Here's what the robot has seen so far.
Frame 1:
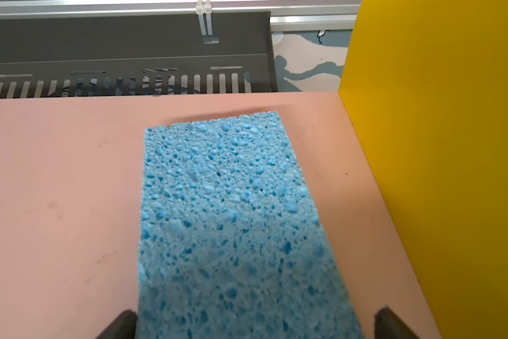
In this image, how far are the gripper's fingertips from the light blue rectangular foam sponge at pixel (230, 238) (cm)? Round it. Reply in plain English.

From the end effector fingertips to the light blue rectangular foam sponge at pixel (230, 238) it is 3 cm.

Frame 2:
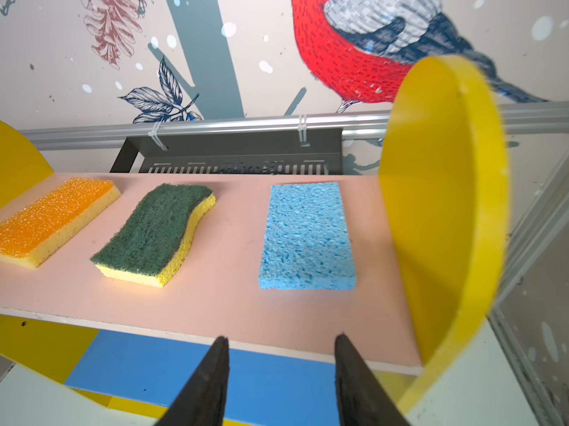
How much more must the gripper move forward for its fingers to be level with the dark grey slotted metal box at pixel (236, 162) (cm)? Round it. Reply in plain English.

To be level with the dark grey slotted metal box at pixel (236, 162), the gripper must still advance 39 cm.

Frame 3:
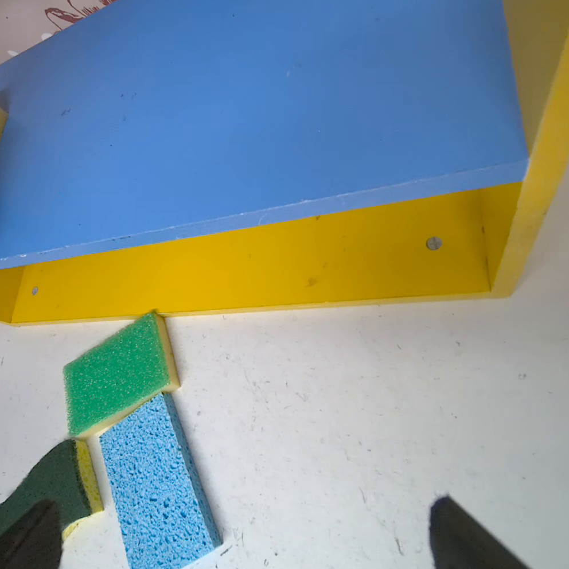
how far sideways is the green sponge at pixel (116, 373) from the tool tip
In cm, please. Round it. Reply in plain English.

The arm's lateral step to align the jaws with the green sponge at pixel (116, 373) is 11 cm to the left.

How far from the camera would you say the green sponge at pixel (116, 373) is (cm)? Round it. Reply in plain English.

The green sponge at pixel (116, 373) sits 35 cm from the camera.

